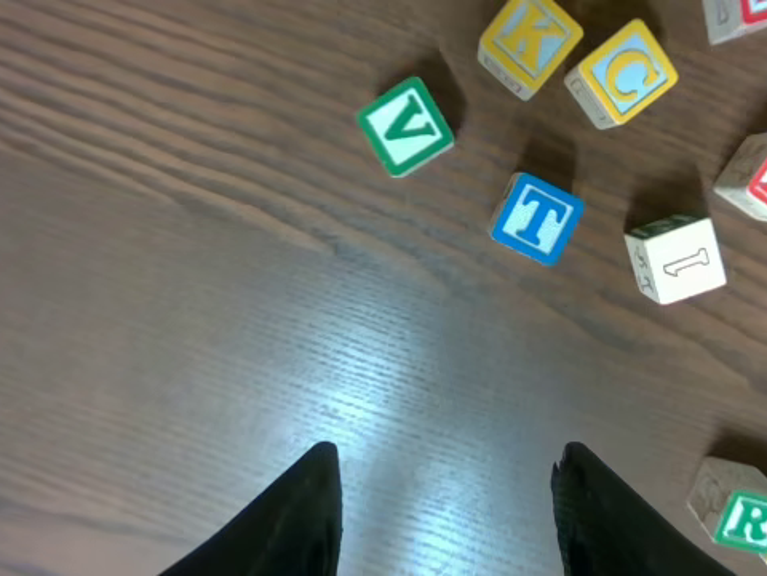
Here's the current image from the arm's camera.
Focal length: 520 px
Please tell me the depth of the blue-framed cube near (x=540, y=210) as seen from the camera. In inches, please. Around 8.5 in.
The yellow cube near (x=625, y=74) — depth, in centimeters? Around 20.2 cm.
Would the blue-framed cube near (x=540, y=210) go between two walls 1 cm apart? No.
